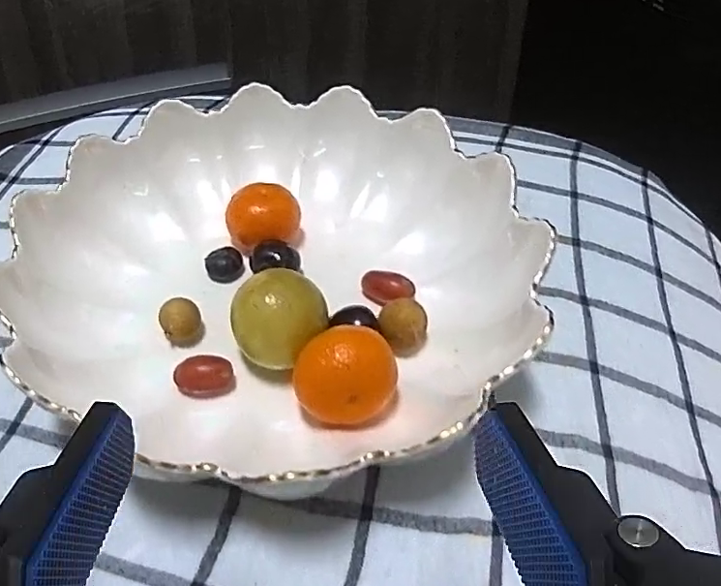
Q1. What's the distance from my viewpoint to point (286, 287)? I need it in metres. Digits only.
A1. 0.273

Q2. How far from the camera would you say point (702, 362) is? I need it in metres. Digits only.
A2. 0.307

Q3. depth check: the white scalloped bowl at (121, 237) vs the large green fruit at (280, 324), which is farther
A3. white scalloped bowl

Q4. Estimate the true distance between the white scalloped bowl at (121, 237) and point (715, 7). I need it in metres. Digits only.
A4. 0.543

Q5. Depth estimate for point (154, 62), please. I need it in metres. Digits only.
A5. 0.641

